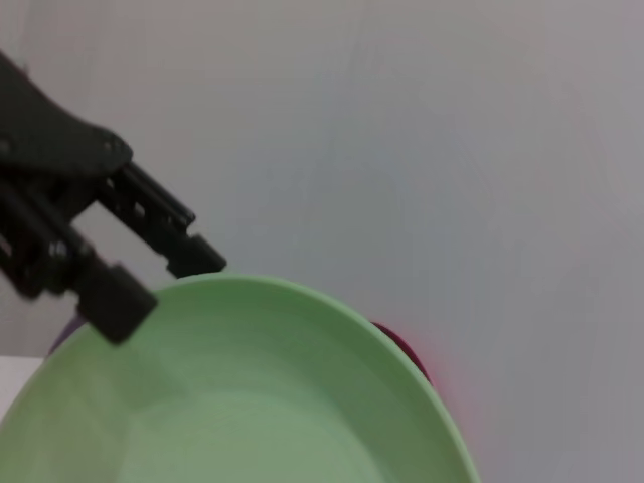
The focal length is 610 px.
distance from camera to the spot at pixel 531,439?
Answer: Approximately 42.4cm.
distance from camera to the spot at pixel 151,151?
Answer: Approximately 69.5cm.
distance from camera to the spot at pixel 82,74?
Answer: Approximately 78.9cm.
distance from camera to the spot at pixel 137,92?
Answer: Approximately 72.2cm.
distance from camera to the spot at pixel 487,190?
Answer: Approximately 46.5cm.
